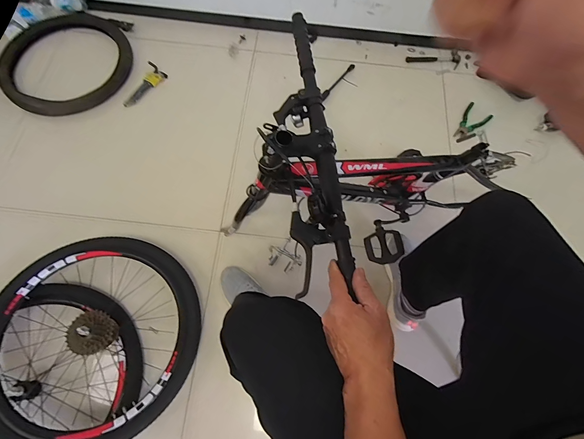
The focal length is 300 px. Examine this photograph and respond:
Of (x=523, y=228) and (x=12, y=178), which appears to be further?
(x=12, y=178)

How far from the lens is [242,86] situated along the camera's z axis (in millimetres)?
1139

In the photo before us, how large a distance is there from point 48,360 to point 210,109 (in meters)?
0.906

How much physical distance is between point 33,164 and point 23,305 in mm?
482

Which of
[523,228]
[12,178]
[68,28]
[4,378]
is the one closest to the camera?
[523,228]

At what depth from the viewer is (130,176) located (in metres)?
1.000

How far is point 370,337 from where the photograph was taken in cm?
35.0

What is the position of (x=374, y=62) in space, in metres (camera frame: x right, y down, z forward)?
(0.343, -0.652, 1.238)

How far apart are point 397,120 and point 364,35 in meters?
0.390

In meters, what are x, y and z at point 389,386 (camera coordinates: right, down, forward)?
(0.105, 0.181, 0.325)

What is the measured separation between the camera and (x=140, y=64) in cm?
111.6

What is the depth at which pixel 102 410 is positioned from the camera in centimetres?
76.9

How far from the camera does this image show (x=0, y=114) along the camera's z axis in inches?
39.91

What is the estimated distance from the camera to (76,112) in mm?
1025

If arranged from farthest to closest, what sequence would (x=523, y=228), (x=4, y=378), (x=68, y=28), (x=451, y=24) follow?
(x=68, y=28)
(x=4, y=378)
(x=523, y=228)
(x=451, y=24)

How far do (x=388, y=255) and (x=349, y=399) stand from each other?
1.587 ft

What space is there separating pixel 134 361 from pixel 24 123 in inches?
35.31

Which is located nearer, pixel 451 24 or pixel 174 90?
pixel 451 24

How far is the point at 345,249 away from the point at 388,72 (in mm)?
1085

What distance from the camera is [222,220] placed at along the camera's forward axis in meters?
0.970

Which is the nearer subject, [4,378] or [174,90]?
[4,378]

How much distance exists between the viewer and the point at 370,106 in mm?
1203

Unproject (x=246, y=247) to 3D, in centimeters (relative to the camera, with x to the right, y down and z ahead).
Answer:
(-14.7, 9.0, 96.3)
